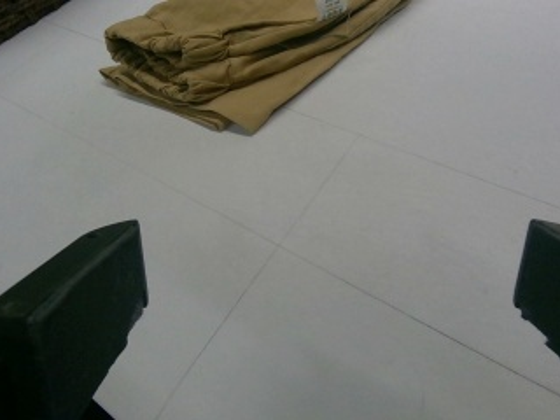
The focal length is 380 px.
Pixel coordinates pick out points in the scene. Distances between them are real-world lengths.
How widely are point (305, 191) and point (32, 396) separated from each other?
180 millimetres

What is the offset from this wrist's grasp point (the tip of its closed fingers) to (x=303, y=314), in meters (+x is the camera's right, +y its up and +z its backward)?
(-0.001, -0.044, -0.073)

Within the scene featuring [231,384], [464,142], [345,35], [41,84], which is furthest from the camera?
[41,84]

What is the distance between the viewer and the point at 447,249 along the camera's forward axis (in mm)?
194

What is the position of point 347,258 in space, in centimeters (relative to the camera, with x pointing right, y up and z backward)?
(3.6, -2.5, -19.9)

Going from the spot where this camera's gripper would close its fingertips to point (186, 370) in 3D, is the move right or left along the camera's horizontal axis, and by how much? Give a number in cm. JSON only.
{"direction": "left", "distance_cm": 5.6}

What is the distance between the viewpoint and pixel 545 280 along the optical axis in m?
0.079

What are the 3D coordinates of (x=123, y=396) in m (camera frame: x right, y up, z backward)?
(-0.071, -0.085, -0.175)

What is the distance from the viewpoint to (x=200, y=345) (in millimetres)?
183

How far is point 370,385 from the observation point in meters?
0.163

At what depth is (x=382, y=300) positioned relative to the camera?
0.184m

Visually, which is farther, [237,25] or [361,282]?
[237,25]

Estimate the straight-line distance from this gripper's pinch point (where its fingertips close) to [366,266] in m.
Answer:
0.092

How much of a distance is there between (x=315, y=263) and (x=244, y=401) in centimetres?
7.4

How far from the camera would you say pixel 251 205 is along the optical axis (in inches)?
8.88

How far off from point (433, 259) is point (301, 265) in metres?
0.068

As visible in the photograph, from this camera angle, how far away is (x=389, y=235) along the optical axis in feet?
0.666

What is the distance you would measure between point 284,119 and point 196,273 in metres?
0.122

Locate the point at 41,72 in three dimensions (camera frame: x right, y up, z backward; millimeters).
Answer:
(-206, 119, -334)

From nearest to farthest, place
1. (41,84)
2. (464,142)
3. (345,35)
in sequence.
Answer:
(464,142)
(345,35)
(41,84)

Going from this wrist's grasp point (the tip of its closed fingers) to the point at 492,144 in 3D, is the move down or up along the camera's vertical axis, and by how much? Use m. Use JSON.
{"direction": "up", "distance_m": 0.047}

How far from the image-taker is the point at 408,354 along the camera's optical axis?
16.9 centimetres

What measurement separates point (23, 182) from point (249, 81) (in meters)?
0.168

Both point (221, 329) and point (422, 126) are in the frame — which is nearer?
point (221, 329)

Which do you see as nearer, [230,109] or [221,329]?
[221,329]

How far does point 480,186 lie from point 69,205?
0.250 m

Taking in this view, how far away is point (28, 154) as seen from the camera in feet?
0.906
